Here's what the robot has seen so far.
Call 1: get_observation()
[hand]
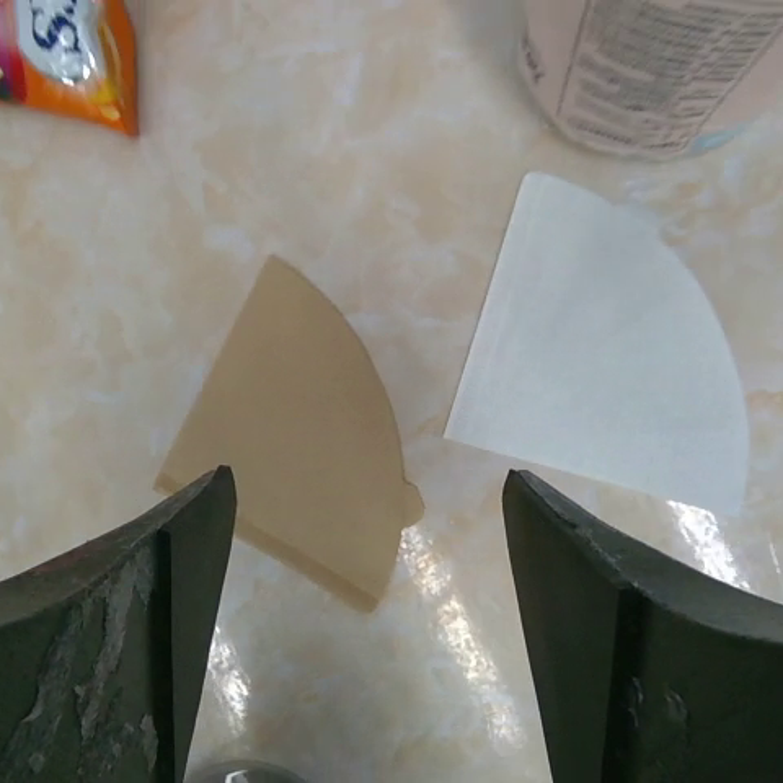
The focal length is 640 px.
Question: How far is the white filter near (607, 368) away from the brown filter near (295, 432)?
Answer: The brown filter near (295, 432) lies at a distance from the white filter near (607, 368) of about 13.3 cm.

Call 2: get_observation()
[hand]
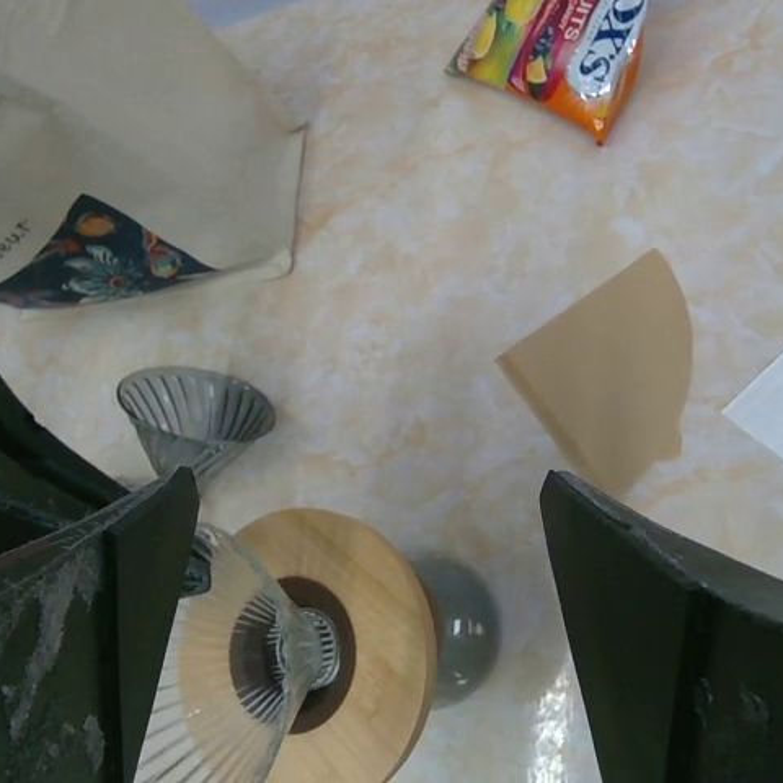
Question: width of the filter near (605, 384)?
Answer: The filter near (605, 384) measures 10.0 cm across.

